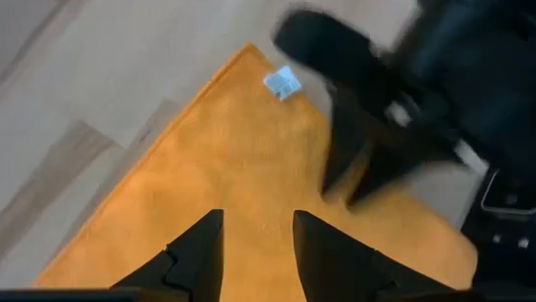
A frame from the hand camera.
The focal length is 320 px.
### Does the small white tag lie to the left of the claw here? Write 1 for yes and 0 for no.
0

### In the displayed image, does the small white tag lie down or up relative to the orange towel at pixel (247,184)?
up

